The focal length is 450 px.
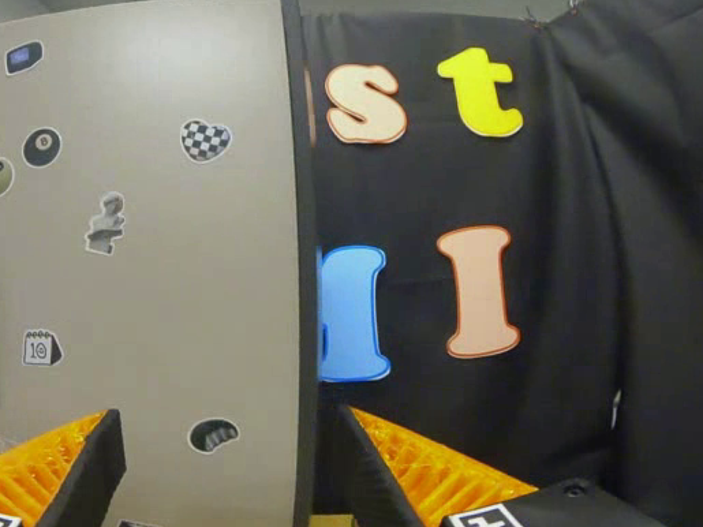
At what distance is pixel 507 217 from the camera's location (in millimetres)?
935

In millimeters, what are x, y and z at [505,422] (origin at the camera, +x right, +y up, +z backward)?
(364, -393, -875)

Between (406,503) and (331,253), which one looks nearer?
(406,503)

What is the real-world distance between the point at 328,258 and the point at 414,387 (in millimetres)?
352

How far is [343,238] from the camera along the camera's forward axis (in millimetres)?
881

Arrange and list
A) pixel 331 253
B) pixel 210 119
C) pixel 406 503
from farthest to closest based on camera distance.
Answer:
pixel 331 253
pixel 210 119
pixel 406 503

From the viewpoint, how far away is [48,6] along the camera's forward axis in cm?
181.7

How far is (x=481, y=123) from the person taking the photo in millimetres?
964

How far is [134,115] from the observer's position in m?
0.37

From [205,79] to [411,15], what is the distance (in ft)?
2.97

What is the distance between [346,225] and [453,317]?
31.3 cm

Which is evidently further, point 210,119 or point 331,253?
point 331,253

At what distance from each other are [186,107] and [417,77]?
0.76 metres

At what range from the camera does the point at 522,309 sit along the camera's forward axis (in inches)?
35.55

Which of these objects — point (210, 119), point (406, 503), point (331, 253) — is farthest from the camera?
point (331, 253)

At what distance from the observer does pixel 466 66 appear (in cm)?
99.0

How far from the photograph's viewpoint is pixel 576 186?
0.88m

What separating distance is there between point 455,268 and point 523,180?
28.9 cm

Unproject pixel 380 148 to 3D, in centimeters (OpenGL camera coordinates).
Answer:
(7.2, 28.1, -92.8)

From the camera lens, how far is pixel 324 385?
2.769ft

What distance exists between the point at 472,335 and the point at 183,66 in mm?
776

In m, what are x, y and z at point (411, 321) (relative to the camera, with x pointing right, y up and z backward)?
(0.127, -0.134, -0.889)

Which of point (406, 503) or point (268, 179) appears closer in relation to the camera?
point (406, 503)
